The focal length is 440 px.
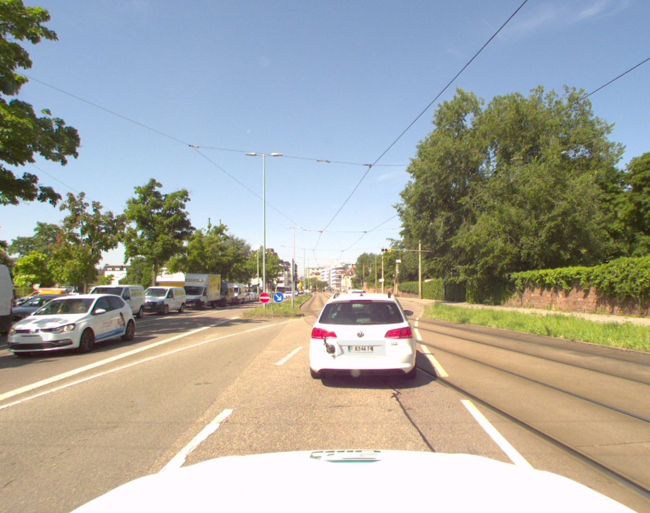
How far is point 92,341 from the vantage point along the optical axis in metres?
11.1

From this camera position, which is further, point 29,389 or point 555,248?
point 555,248

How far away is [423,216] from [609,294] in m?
20.5

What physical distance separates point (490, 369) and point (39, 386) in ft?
24.4

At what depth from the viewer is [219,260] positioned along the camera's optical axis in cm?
5256

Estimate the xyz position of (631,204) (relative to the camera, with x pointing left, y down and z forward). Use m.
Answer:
(-40.63, -6.67, 56.83)

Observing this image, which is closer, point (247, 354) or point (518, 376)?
point (518, 376)

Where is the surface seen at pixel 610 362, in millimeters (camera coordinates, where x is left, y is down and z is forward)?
(-5505, 2023, 8075)

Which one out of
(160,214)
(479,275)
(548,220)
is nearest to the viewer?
(548,220)

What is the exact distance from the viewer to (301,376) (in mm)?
7251

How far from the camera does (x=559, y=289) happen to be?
25.7 meters

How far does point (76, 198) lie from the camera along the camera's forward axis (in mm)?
25379

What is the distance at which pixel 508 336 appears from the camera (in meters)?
12.9

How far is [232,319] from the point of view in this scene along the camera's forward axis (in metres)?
21.4

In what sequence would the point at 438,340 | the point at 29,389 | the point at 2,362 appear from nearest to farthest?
the point at 29,389 → the point at 2,362 → the point at 438,340

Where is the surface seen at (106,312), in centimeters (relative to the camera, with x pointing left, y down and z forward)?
(594, 154, 1202)

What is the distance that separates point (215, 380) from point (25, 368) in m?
4.35

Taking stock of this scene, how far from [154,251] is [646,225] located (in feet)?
232

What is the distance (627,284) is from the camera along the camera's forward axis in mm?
18986

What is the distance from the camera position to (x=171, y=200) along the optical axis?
3583 cm

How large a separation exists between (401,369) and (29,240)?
3341 inches

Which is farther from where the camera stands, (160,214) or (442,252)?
(442,252)

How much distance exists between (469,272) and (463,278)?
3.23 ft
